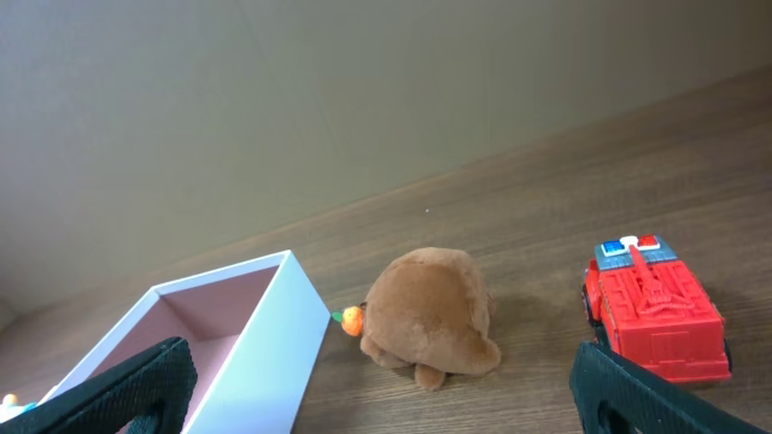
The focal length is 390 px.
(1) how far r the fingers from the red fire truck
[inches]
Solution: Roughly 6.9 inches.
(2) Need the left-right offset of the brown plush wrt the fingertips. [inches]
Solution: Looks like 1.3 inches to the right.
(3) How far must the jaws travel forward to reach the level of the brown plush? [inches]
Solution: About 5.8 inches.
